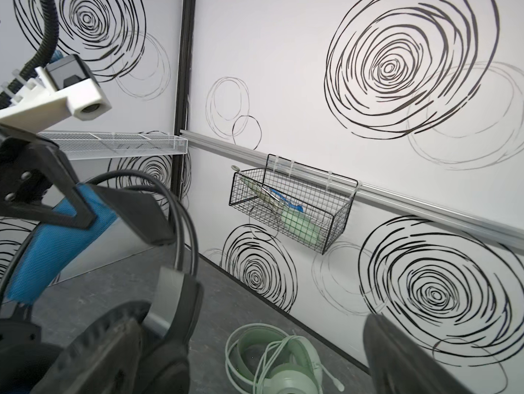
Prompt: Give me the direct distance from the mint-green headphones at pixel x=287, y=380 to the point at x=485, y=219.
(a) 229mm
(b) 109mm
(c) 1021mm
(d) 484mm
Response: d

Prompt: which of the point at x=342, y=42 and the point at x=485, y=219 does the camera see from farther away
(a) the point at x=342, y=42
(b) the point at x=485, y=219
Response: a

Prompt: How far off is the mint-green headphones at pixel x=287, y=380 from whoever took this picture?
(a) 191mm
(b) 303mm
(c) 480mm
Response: c

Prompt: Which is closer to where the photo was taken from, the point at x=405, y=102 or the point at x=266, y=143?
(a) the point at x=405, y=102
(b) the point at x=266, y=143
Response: a

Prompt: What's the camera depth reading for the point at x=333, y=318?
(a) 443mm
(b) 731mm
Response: b

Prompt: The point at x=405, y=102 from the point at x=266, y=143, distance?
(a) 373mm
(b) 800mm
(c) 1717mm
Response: a

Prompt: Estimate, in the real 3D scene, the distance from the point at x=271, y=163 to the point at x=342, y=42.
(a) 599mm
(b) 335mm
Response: b

